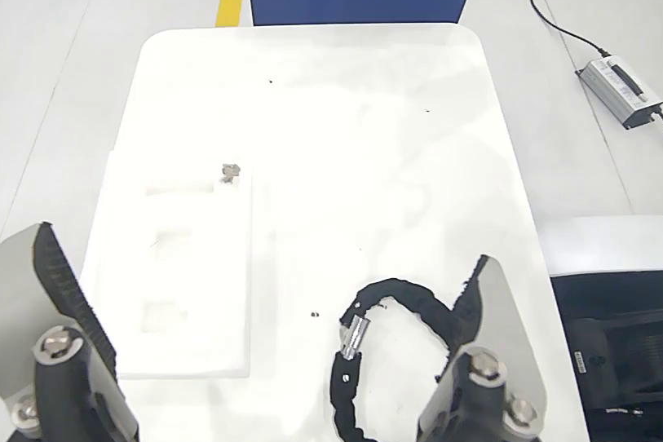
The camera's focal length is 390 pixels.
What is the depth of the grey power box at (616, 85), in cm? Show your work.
Physical size ≈ 28.4 cm
Edges: (594, 60), (649, 121)
Apparent size = √((649 − 594)² + (121 − 60)²) = 82 px
Distance = focal length × physical size ÷ apparent size = 390 × 28.4 ÷ 82 = 135.1 cm
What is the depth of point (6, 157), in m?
1.370
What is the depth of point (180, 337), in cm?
43.7
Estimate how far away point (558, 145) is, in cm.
128.7
